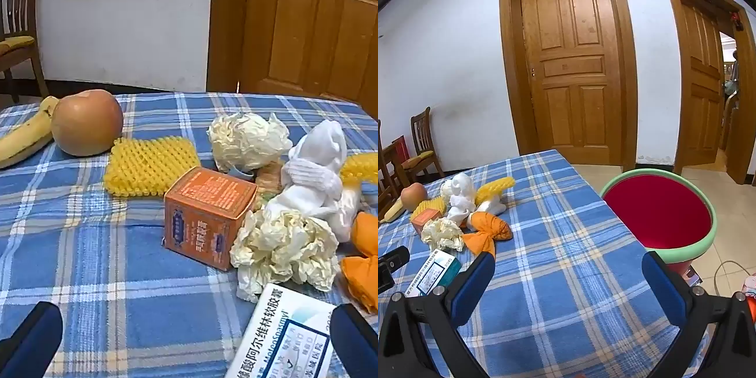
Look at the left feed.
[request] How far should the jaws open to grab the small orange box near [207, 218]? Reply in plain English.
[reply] Looks like 0.049 m.
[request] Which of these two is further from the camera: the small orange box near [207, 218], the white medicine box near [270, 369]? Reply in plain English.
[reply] I think the small orange box.
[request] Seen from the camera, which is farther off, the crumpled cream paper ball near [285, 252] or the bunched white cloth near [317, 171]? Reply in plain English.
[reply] The bunched white cloth is the farther one.
